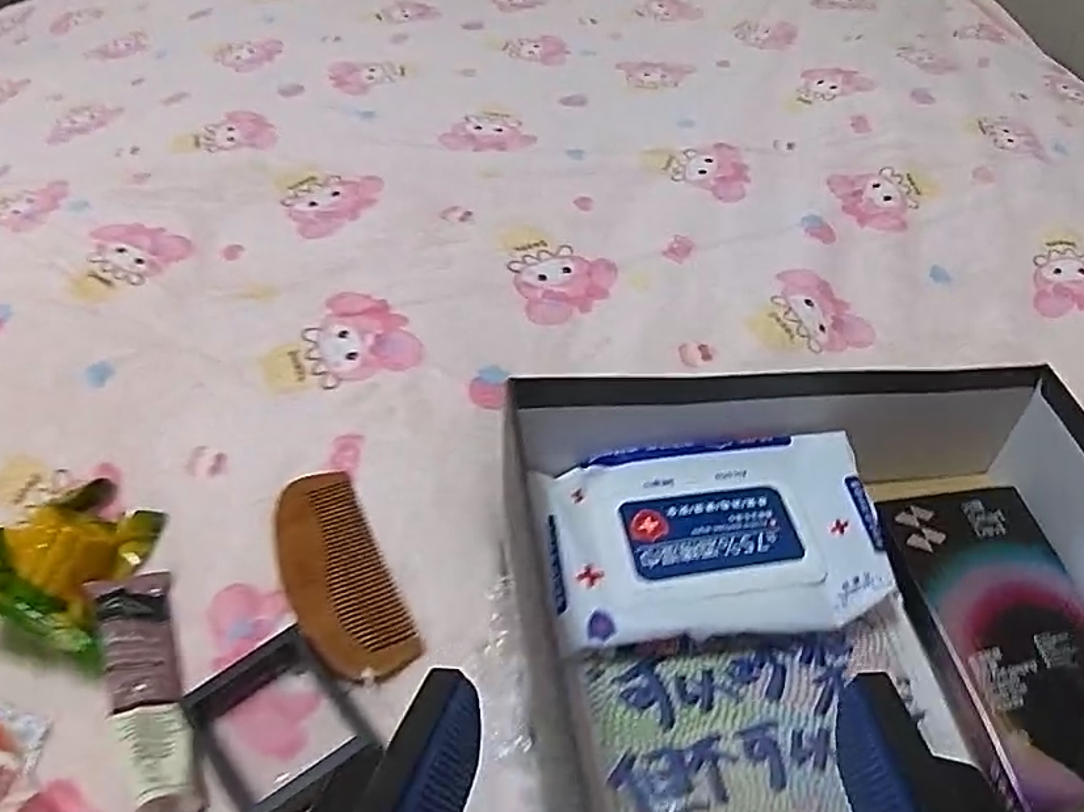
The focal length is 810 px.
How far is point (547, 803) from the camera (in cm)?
29.9
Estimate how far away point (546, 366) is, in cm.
48.6
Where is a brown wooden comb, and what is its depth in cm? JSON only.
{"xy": [337, 583], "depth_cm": 35.7}
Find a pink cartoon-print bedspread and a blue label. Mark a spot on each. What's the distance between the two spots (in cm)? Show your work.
Pink cartoon-print bedspread: at (213, 234), depth ~ 50.7 cm
Blue label: at (709, 530), depth ~ 34.7 cm
Gap in the image plane ~ 39.8 cm
Depth gap = 50.7 - 34.7 = 16.0 cm
Distance = sqrt(gap in the image plane**2 + depth gap**2) = sqrt(39.8**2 + 16.0**2) = 42.9 cm
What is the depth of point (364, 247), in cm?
52.2
